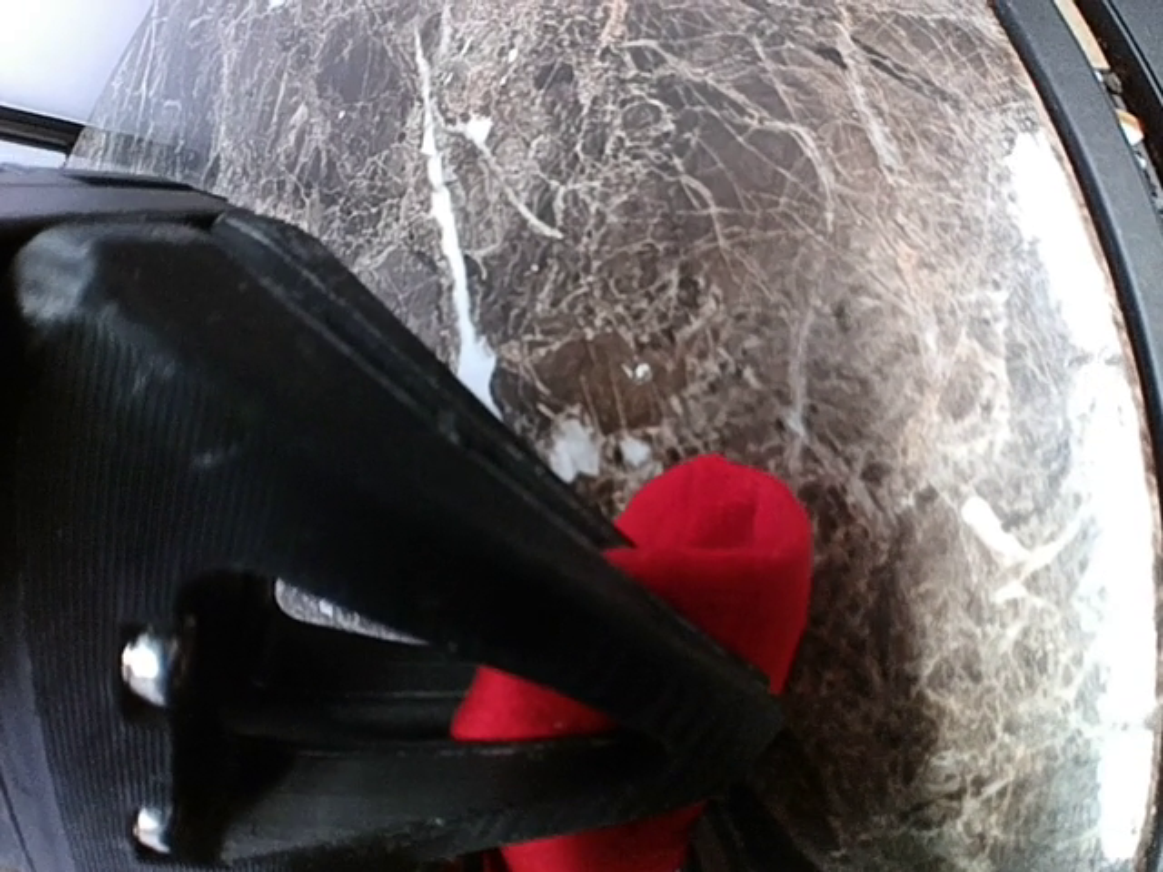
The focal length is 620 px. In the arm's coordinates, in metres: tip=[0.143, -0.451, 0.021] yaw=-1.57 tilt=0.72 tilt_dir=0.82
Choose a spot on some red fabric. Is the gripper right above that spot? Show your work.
Red fabric: at (716, 531)
Going straight down, the gripper lands at: (619, 740)
Gap right in the image ~ 0.026 m
Gap up in the image ~ 0.042 m
Image right, in the arm's axes = (cos(yaw), sin(yaw)) = (cos(-1.57), sin(-1.57)) = (0.001, -1.000)
Image up, in the arm's axes = (-sin(yaw), cos(yaw)) = (1.000, 0.001)
Move = gap right * image right + gap up * image up = 0.026 * (0.001, -1.000) + 0.042 * (1.000, 0.001) = (0.042, -0.026) m
New position = tip + move = (0.143, -0.451) + (0.042, -0.026) = (0.185, -0.477) m
Length of the move = sqrt(0.042**2 + (-0.026)**2) = 0.049 m
Lined up (within 0.02 m)? 0.049 >= 0.02, so no
